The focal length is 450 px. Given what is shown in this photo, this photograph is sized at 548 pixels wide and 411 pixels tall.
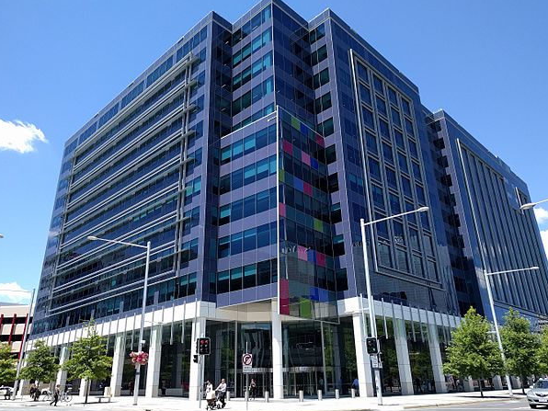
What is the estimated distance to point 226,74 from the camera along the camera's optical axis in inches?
2185

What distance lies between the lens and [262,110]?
161 feet

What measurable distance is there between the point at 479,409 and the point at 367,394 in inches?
642

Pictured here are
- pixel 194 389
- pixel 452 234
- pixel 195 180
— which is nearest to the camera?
pixel 194 389

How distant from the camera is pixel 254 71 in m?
52.3

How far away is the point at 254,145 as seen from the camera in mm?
46642

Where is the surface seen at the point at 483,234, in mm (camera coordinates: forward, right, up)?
(74413, 34892, -4743)

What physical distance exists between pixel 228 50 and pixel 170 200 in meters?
20.9

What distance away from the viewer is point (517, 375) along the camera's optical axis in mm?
45097

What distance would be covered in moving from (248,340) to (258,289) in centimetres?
733

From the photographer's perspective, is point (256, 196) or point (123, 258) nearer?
point (256, 196)

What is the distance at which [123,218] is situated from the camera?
200 ft

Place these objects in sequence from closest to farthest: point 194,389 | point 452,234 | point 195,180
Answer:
point 194,389 → point 195,180 → point 452,234

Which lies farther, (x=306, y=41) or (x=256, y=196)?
(x=306, y=41)

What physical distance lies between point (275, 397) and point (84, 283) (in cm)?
3786

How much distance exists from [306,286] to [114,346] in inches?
1098

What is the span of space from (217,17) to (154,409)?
46387 millimetres

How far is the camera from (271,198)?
141ft

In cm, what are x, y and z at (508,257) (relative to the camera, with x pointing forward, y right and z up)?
(8001, 4212, -938)

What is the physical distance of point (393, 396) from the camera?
4154cm

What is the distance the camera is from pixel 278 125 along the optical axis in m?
45.2

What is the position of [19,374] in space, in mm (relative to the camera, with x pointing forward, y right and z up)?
(53587, -30473, -20268)

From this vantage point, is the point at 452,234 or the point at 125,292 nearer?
the point at 125,292
